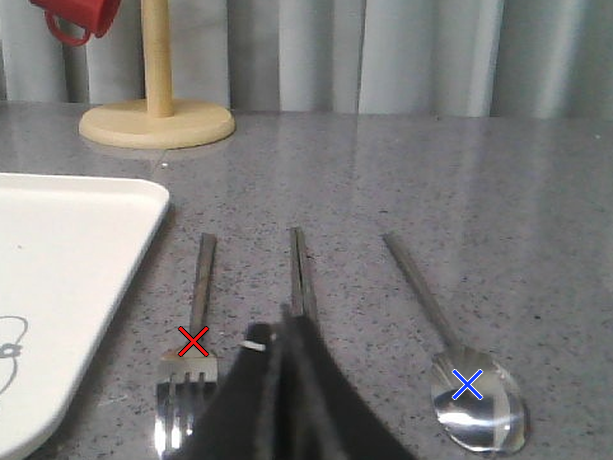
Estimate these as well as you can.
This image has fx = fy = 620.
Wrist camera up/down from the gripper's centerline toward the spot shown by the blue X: Down.
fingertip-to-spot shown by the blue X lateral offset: Right: 8 cm.
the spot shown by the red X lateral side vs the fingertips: Left.
